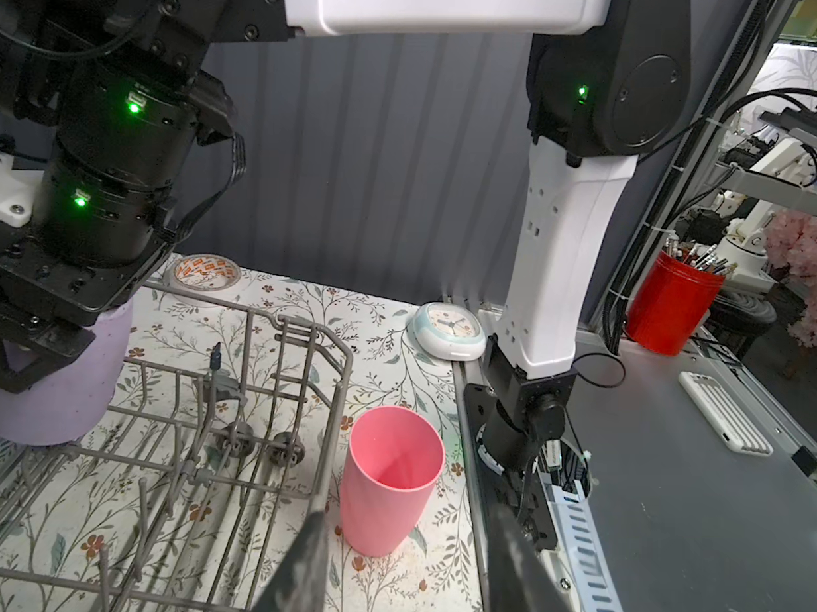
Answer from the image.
Would the lilac tumbler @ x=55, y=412 have to move leftward in the picture to reach its centre?
Answer: no
Suppose the pink cup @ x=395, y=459 and the lilac tumbler trade spots. Would the pink cup then be the one farther left in the image?
Answer: yes
If I flick the dish rack @ x=169, y=578 sideways toward whichever left-or-right border of the image is farthest, does it go left or right?
Answer: right
Is the claim 'the dish rack @ x=169, y=578 is not on the right side of the photo' correct?
Answer: yes
